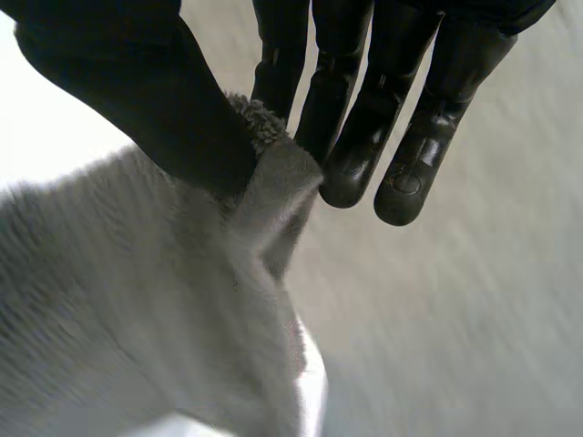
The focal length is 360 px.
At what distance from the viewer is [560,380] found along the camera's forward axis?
0.59 m

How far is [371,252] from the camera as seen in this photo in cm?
60.1

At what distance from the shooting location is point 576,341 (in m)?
0.57

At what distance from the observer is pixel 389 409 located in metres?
0.66

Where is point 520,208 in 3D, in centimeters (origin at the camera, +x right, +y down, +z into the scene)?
(35.4, -1.1, 54.3)

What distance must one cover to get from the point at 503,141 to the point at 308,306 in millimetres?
410

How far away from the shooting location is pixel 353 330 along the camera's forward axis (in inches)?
25.04

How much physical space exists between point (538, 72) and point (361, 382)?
0.57 meters

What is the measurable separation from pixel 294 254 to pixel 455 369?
1.119ft

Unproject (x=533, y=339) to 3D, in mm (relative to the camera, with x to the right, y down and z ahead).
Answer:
(400, 202, 580)

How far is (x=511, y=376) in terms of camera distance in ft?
1.97

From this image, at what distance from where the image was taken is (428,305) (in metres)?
0.60

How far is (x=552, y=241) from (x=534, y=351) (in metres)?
0.19

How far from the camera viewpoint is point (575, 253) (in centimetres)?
54.2

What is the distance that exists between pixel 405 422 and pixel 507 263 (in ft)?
1.13

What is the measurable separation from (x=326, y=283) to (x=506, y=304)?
0.962 ft

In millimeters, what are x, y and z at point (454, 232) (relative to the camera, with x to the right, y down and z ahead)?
(264, 27, 569)

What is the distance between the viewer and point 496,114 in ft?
1.71
